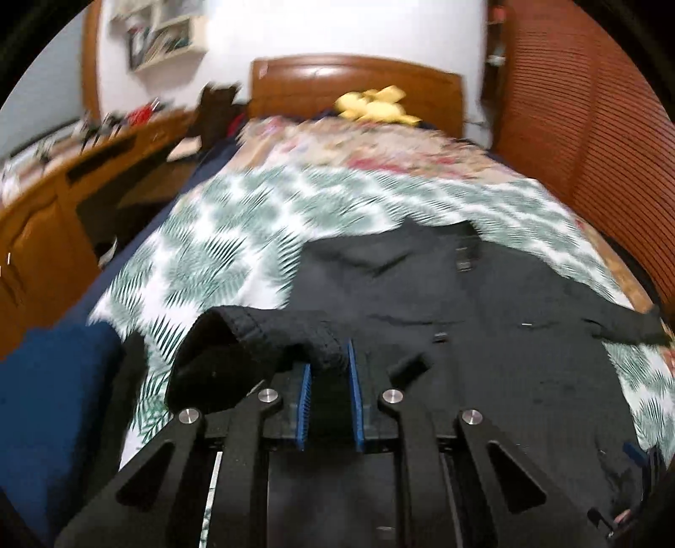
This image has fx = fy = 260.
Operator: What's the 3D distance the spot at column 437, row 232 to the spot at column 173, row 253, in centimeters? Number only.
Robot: 48.2
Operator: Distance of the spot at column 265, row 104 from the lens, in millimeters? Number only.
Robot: 1293
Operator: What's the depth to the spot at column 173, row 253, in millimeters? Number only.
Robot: 407
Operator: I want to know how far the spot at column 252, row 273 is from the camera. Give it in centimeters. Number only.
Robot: 36.0
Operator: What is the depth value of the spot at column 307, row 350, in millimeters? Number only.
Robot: 111
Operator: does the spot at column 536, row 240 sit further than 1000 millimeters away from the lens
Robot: No
